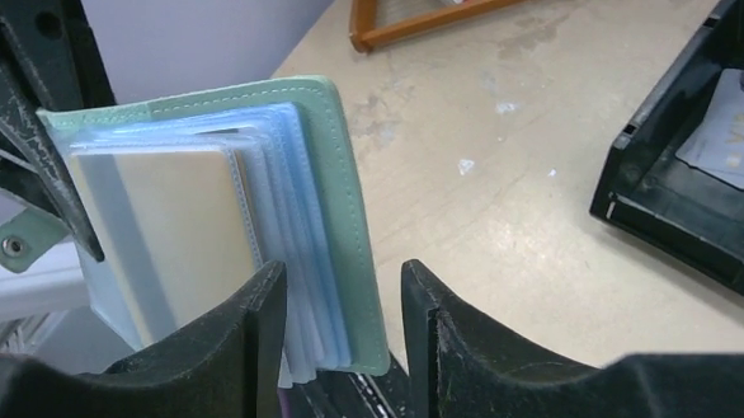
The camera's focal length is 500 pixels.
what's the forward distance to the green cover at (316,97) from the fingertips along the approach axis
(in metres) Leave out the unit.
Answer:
0.028
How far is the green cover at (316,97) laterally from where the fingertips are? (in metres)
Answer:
0.007 to the left
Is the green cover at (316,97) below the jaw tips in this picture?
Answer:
no
